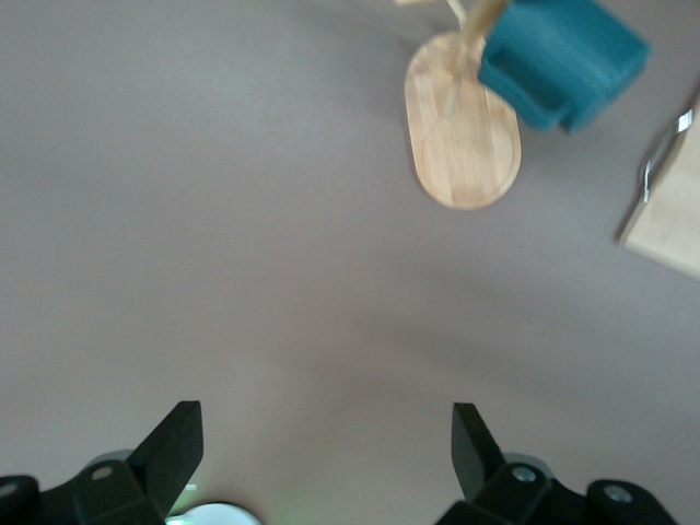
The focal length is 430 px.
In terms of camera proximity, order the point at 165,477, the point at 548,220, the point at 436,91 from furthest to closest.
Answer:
1. the point at 548,220
2. the point at 436,91
3. the point at 165,477

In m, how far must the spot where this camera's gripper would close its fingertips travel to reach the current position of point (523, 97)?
0.280

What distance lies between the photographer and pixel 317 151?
566 mm

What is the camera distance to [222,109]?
55.9 centimetres

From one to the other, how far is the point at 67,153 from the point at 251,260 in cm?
28.9

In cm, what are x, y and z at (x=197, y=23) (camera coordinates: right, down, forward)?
(-20.0, -31.2, 53.8)

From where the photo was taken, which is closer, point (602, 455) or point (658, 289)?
point (658, 289)

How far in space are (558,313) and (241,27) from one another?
0.576 meters

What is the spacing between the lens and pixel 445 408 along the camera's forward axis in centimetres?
63.6

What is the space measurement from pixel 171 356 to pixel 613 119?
0.697 m

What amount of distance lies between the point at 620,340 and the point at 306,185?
49.9cm

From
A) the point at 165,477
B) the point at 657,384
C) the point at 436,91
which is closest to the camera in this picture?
the point at 165,477

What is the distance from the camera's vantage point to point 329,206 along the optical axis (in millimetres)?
580

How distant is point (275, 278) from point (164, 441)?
484 millimetres

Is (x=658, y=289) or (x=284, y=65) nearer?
(x=284, y=65)

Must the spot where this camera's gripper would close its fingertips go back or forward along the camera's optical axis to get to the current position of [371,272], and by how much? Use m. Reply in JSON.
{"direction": "forward", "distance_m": 0.433}

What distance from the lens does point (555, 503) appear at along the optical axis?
0.100 meters

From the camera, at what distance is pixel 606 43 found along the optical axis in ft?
0.960

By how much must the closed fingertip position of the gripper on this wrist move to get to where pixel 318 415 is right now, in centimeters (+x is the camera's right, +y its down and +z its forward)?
(-4.2, 16.3, 48.1)

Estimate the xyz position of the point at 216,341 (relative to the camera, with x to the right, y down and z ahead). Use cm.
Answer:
(-20.3, 11.0, 62.6)

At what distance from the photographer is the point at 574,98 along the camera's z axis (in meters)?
0.308

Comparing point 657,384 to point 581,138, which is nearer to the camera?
point 581,138

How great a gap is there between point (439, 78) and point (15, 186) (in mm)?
596

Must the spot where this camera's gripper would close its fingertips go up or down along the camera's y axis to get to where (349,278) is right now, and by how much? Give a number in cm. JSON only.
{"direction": "up", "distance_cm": 4.7}

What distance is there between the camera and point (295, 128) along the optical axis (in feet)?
1.840

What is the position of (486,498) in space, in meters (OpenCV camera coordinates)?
(0.031, 0.054, 0.099)

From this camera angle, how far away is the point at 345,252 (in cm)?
59.3
